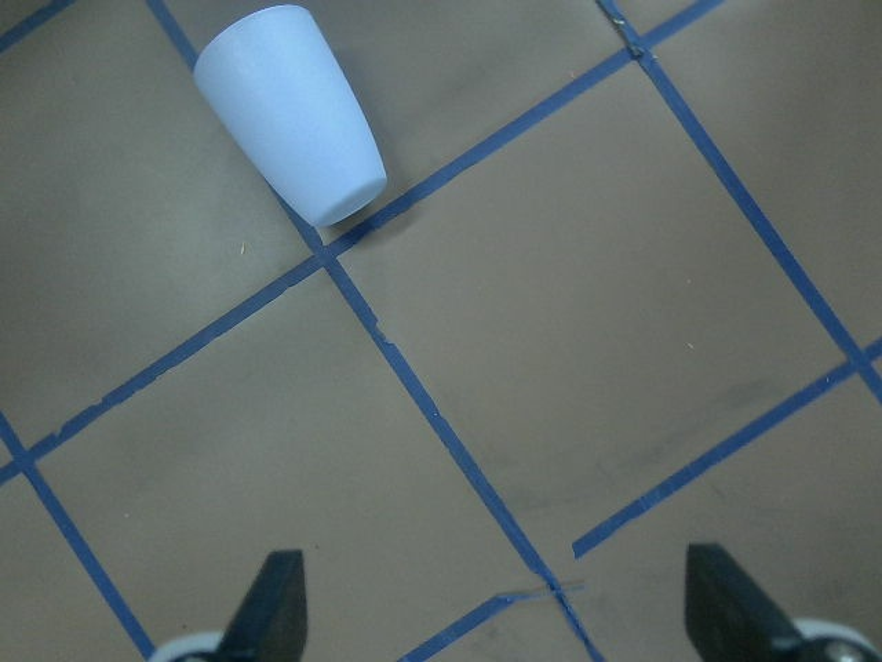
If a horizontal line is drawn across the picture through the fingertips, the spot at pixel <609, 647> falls below it.
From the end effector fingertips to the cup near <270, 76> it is 29 centimetres.
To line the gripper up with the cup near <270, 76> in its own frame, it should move 11 centimetres left and 18 centimetres up.
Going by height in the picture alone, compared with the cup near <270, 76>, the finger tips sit lower.
